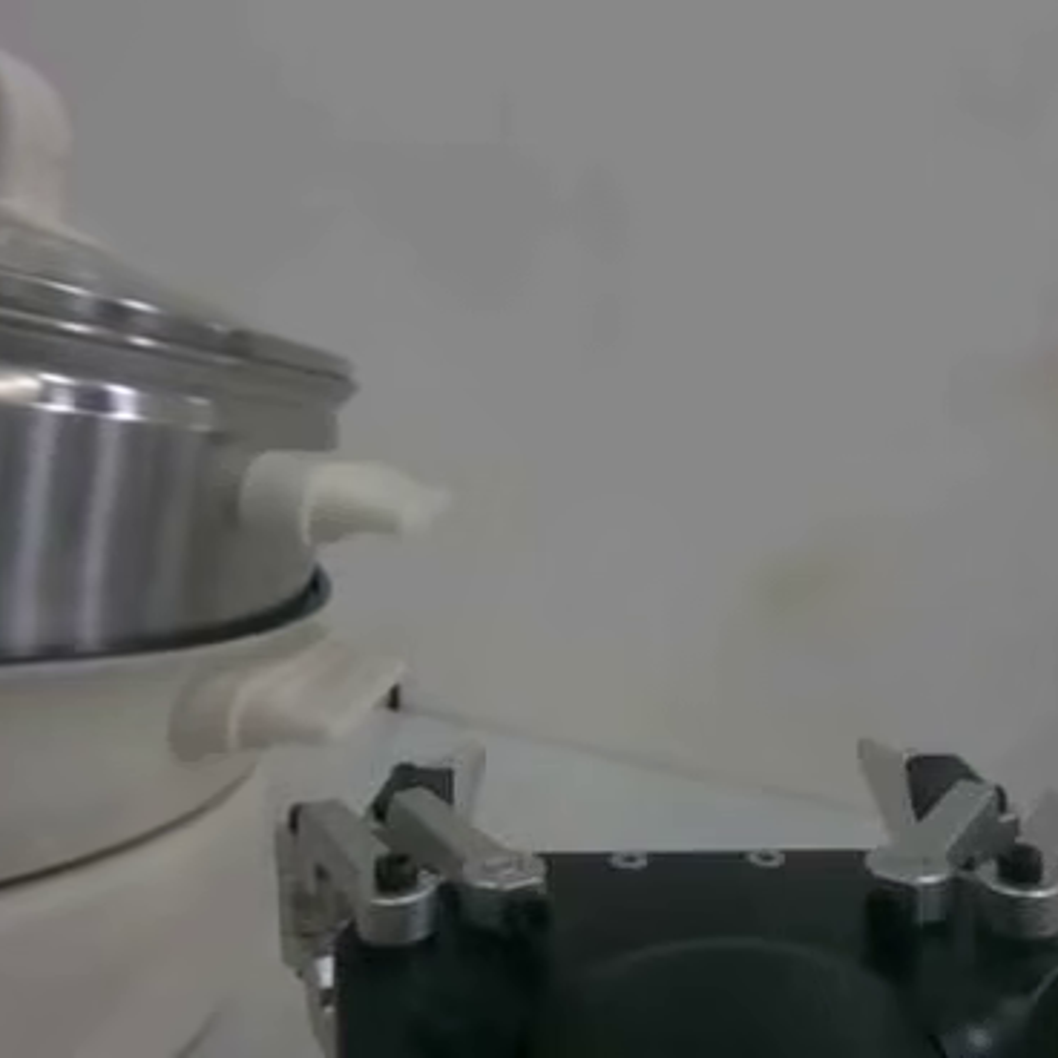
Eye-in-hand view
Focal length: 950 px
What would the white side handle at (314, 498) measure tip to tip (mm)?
Approximately 52 millimetres.
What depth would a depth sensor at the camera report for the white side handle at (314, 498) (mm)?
Approximately 253 millimetres.
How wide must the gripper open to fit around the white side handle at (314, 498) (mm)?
Approximately 21 millimetres.
